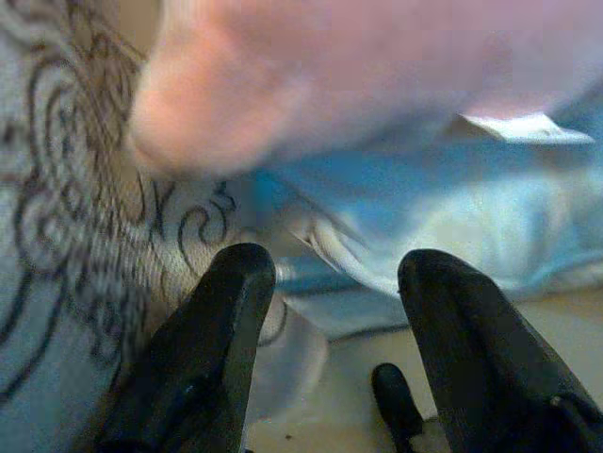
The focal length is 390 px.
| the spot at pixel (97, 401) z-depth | 6.7 centimeters. |
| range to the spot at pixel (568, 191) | 21.4 centimeters. |
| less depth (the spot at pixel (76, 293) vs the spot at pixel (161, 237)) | The spot at pixel (76, 293). |
